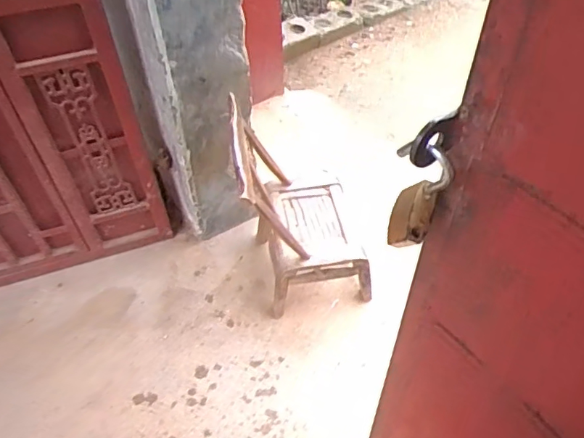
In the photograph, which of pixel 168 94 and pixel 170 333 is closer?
pixel 168 94

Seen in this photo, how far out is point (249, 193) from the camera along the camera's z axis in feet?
4.16

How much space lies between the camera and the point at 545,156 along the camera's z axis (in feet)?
1.18

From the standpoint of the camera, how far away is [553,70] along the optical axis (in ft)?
1.06

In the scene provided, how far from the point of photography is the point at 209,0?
1.35m

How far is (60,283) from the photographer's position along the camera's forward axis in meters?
1.94

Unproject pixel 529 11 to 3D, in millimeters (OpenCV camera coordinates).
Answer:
(153, -134, 322)

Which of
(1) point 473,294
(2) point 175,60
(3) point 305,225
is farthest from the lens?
(3) point 305,225

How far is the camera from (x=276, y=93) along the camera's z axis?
8.729 feet

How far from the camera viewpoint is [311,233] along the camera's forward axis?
5.451 feet

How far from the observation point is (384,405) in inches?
33.25

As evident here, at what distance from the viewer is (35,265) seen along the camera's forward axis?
6.591 feet

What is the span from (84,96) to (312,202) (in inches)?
31.74

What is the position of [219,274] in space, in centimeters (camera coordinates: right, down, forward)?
(-27.4, 21.0, 188.8)

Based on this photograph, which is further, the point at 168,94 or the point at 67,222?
the point at 67,222

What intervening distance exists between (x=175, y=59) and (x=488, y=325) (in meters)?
1.19

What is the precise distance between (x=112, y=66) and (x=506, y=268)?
1338 millimetres

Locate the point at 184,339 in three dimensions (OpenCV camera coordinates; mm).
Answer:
(-367, 410, 1707)

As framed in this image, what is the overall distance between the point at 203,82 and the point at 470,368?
3.839ft

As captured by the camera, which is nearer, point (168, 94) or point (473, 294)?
point (473, 294)

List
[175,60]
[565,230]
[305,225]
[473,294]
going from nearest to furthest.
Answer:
1. [565,230]
2. [473,294]
3. [175,60]
4. [305,225]

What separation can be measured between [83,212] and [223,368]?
0.76 m

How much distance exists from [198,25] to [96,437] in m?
1.24
